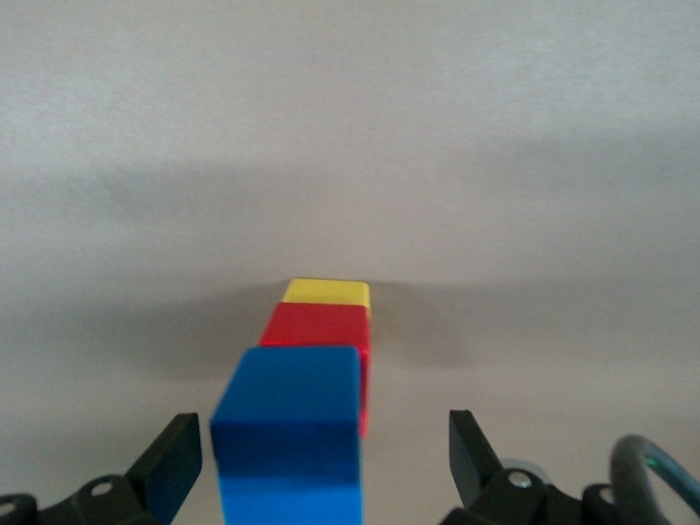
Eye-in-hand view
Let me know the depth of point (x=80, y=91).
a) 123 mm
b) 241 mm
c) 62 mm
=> b
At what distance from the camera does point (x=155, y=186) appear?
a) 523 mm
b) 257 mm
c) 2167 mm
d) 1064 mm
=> b
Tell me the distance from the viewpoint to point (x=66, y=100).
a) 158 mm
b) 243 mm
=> b
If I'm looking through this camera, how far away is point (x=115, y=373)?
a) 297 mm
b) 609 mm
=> a
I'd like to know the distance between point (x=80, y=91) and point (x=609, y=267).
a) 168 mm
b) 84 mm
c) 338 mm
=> c
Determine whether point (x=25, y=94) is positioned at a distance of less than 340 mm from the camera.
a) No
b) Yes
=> b
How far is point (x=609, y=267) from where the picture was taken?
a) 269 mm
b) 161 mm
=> a
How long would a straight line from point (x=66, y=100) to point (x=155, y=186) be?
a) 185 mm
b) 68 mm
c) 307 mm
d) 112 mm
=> b
